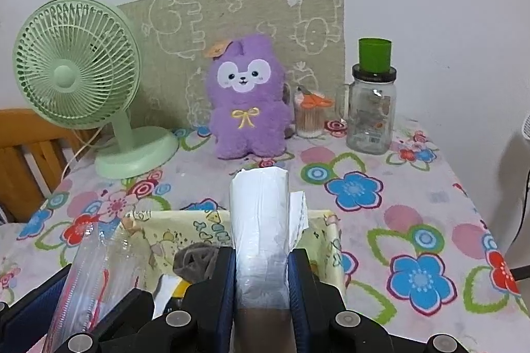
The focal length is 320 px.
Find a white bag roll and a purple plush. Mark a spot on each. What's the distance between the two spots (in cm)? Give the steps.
White bag roll: pixel (259, 194), depth ≈ 13.0 cm
Purple plush: pixel (244, 81), depth ≈ 50.6 cm
Offset across the image ≈ 16.7 cm
Depth offset = 50.6 - 13.0 = 37.6 cm
Distance = sqrt(offset across the image^2 + depth offset^2) = sqrt(16.7^2 + 37.6^2) = 41.1 cm
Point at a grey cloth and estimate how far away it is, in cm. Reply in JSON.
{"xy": [193, 263], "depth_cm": 24.4}
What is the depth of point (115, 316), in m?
0.096
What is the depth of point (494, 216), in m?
0.754
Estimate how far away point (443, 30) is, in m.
0.504
